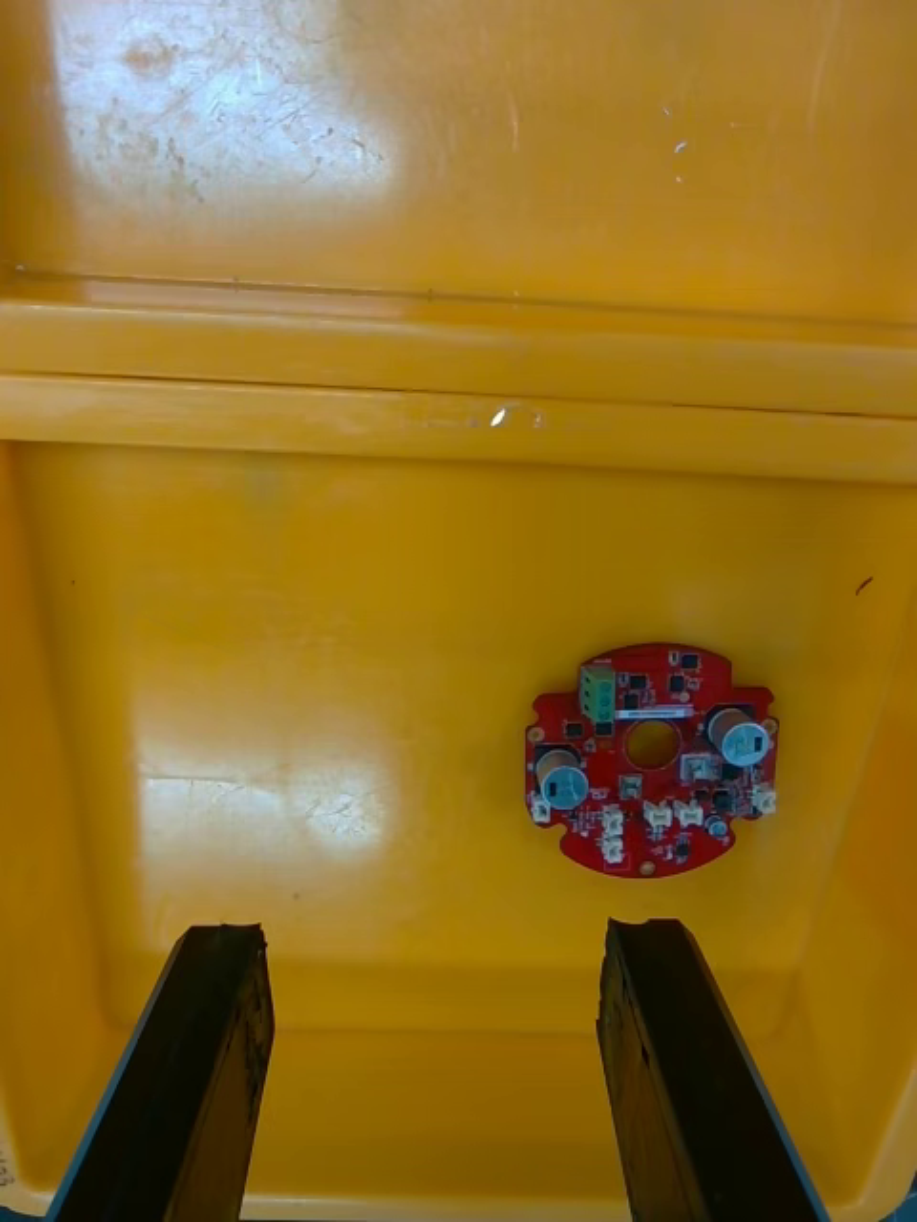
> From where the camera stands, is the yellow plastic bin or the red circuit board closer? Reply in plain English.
For the yellow plastic bin versus the red circuit board, closer to the camera is the yellow plastic bin.
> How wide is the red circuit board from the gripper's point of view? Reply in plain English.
The red circuit board is roughly 90 mm across.
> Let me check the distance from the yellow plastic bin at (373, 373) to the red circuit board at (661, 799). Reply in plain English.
The segment joining the yellow plastic bin at (373, 373) and the red circuit board at (661, 799) has a length of 188 mm.
